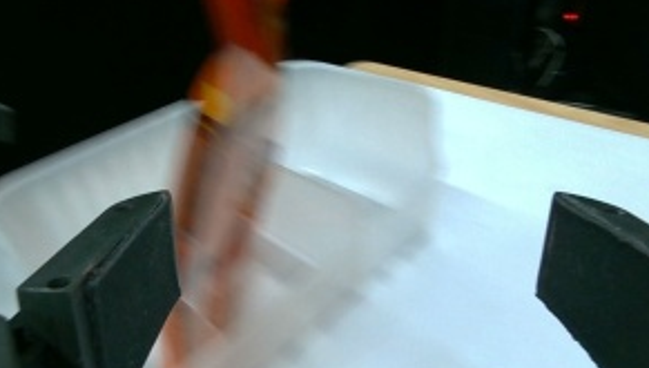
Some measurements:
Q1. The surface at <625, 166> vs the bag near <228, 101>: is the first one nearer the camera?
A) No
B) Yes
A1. A) No

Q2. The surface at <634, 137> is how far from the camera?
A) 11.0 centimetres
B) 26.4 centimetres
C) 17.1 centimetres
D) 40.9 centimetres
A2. D) 40.9 centimetres

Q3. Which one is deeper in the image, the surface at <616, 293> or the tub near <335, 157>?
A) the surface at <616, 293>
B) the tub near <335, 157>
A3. B) the tub near <335, 157>

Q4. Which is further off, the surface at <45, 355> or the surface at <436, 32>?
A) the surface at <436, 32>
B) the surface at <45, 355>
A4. A) the surface at <436, 32>

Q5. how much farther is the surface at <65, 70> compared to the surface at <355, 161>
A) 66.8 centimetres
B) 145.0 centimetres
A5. A) 66.8 centimetres

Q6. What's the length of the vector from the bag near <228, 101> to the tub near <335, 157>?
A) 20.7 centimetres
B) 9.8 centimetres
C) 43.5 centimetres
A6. A) 20.7 centimetres

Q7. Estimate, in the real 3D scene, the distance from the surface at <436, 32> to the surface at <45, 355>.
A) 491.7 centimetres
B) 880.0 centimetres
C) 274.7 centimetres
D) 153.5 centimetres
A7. D) 153.5 centimetres

